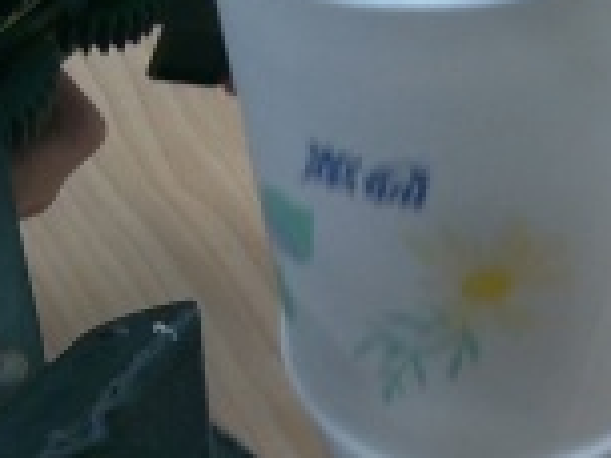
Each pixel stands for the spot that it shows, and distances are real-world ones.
1. Let me check the distance from point x=122, y=22 to point x=10, y=347.
66 mm
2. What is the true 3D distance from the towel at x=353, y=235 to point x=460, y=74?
can't see any towel
3. Straight-line distance, point x=560, y=231 to point x=496, y=142?
16 mm
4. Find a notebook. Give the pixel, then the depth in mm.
not visible
5. Give a pixel on the flower-printed paper cup, and its distance along the optical axis in mm.
x=484, y=158, 93 mm
